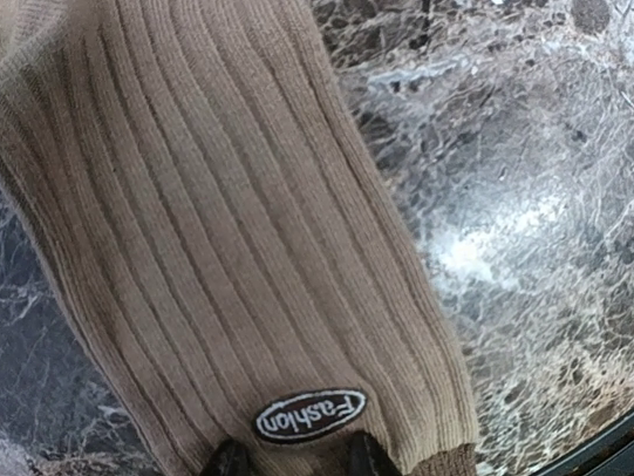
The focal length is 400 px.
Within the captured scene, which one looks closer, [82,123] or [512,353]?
[82,123]

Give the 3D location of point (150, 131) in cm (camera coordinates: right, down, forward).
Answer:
(-3.4, -2.2, 7.5)

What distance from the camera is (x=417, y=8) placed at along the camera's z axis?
7.8 cm

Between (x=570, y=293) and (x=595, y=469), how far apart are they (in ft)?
0.27

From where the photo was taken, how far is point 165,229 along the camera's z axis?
7.8 cm

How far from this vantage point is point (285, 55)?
0.08 m

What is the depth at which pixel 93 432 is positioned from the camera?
0.296 feet

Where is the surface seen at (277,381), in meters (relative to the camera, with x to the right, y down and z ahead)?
(-0.009, 0.032, 0.085)

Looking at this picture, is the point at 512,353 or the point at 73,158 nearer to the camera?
the point at 73,158

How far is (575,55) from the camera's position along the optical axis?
82mm

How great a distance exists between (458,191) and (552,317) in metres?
0.04

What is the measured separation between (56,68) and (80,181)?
0.03m

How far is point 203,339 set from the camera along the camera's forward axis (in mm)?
83

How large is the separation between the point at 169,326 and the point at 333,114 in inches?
2.23

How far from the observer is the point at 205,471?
72 mm

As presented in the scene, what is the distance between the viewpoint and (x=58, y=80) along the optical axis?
71mm

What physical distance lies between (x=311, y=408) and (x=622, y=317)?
9.6 centimetres

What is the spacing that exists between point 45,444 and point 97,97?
101 millimetres

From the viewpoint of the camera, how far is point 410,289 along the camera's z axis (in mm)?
86

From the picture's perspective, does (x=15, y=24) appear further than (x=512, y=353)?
No

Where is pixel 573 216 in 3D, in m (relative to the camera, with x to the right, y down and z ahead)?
(0.066, -0.006, 0.089)
